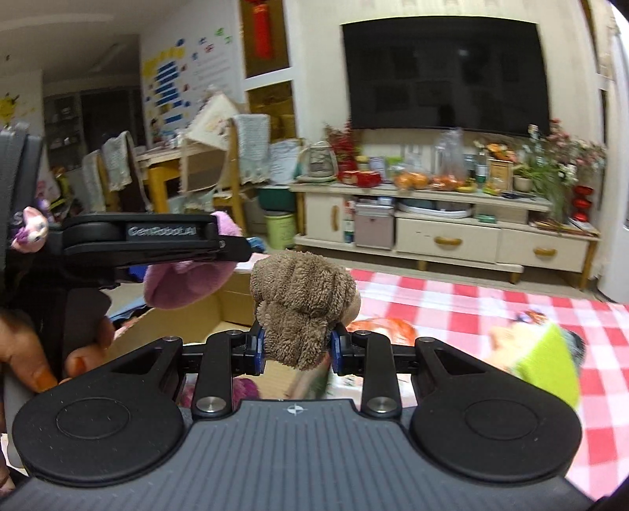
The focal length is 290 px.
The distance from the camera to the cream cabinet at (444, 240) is 1.20 metres.
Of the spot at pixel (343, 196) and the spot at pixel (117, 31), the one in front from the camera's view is the spot at pixel (343, 196).
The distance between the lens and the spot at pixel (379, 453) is 0.05 metres.
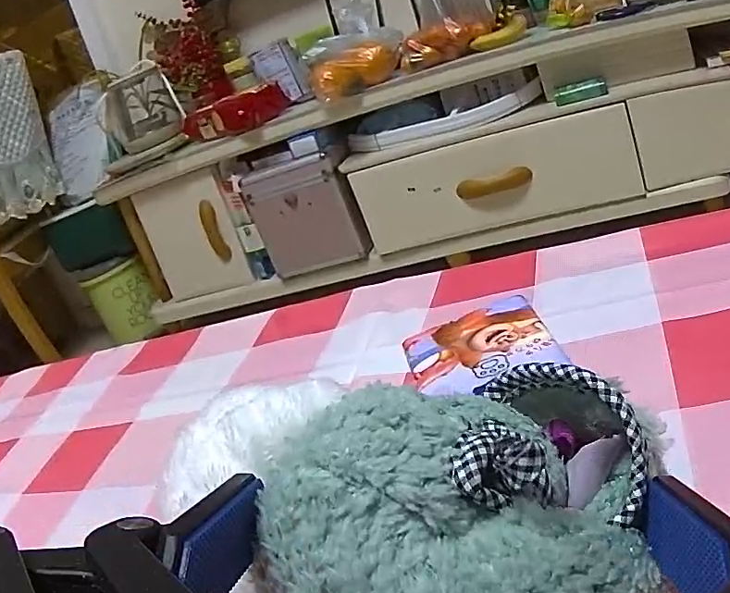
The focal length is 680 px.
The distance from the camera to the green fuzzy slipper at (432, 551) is 0.11 metres.
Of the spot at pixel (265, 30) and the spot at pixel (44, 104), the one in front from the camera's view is the spot at pixel (265, 30).
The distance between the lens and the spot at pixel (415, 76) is 1.17 metres.
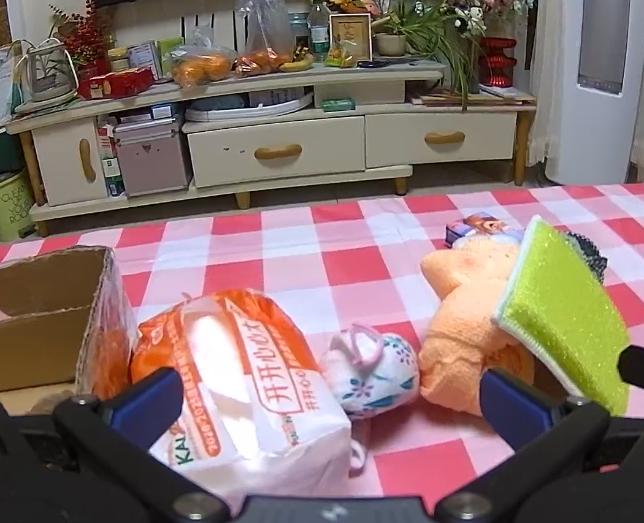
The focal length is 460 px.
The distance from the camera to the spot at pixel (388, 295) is 0.35 metres.
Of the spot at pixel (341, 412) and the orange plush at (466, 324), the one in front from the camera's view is the spot at pixel (341, 412).
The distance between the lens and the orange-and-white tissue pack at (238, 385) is 0.19 metres.
